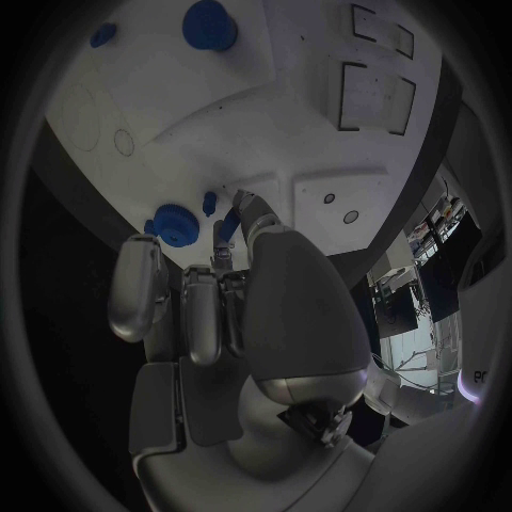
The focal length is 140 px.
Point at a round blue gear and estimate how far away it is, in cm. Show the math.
Position in the image: (175, 224)
Edge pixels: (167, 244), (185, 208)
Span in the image = √((185 - 167)² + (244 - 208)²) = 40 px
Physical span ≈ 4.8 cm
Distance = focal length · physical span / span in the image = 140 · 4.8 / 40 = 16.8 cm
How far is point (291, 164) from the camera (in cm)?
12.1
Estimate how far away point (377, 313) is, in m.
1.181
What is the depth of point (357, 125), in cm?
7.0
